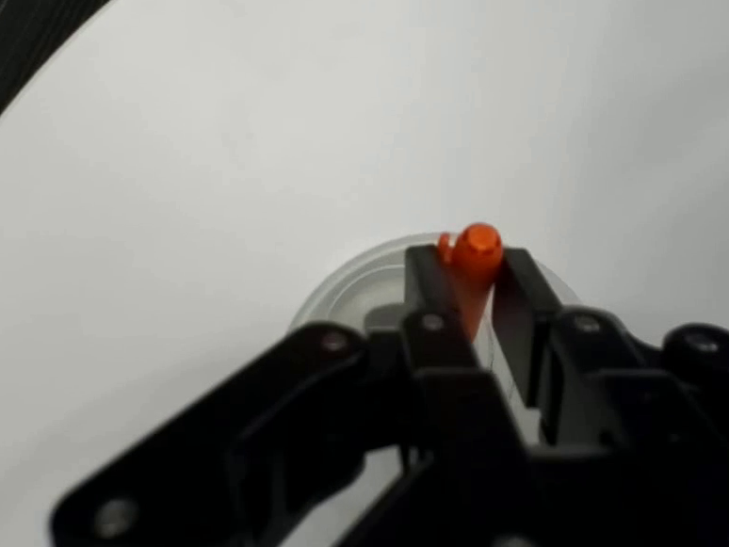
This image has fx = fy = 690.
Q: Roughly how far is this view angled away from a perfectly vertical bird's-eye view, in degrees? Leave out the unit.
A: 4
